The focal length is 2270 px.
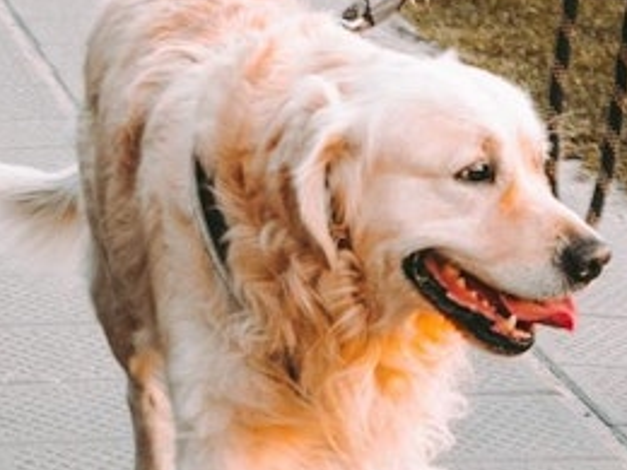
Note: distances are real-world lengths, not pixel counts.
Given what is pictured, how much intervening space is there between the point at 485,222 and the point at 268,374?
43 cm

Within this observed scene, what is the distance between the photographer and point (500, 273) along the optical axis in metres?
3.21

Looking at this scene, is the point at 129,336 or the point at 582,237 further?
the point at 129,336

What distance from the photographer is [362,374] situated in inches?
135

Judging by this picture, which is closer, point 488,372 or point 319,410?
point 319,410

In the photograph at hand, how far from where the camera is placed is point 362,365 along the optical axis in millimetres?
3401

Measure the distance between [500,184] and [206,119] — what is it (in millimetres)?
472

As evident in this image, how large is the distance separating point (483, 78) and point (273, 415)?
0.60 meters

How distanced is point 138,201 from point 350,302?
1.74ft

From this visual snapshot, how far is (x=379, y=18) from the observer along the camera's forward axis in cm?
393

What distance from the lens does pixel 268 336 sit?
3.35 m

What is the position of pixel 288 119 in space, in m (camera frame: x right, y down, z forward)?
(-0.04, -0.17, 3.26)

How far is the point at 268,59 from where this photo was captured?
134 inches

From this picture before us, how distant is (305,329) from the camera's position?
3353 millimetres

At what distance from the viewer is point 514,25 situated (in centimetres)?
823

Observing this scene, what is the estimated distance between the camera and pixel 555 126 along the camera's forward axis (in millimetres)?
3955

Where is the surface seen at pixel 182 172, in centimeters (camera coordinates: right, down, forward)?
(-20, -10, 347)

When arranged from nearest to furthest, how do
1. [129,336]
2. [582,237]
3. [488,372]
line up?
[582,237] < [129,336] < [488,372]

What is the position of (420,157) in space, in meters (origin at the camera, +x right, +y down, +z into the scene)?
(0.15, -0.11, 3.19)

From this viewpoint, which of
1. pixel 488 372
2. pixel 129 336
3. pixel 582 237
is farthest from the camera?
pixel 488 372

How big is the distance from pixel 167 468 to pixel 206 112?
3.24 feet

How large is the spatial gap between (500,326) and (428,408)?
0.37 m
